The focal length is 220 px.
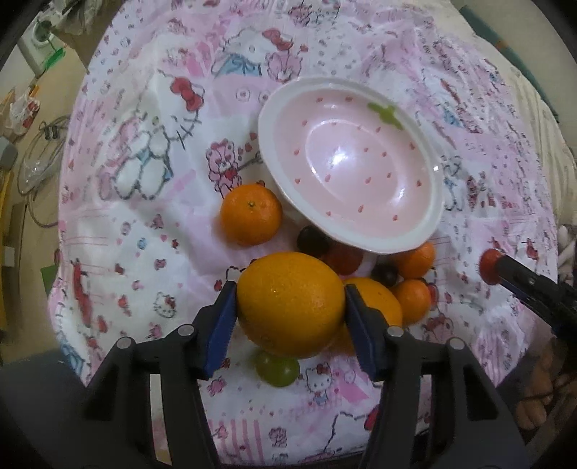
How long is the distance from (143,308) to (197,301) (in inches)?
1.69

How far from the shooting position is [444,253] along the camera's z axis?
0.649ft

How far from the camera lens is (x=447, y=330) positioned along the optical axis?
175mm

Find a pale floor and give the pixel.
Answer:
(32, 202)

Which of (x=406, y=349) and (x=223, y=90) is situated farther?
(x=223, y=90)

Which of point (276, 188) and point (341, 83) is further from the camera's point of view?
point (341, 83)

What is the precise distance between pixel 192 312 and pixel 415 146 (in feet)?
0.92

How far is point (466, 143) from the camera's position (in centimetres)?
24.2

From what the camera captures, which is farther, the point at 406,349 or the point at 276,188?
the point at 276,188

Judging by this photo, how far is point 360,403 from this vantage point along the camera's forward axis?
5.63 inches

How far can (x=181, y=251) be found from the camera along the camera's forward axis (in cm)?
15.0

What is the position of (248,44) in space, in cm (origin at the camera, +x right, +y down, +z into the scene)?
(-5.1, -23.4, 20.1)

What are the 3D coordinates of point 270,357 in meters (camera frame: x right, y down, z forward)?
(-0.014, 0.088, 0.137)

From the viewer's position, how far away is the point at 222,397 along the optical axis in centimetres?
12.9

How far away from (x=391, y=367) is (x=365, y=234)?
12.3cm

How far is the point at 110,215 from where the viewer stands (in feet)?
0.43

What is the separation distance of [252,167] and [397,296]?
0.531 ft

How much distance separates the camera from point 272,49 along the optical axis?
20.7 cm
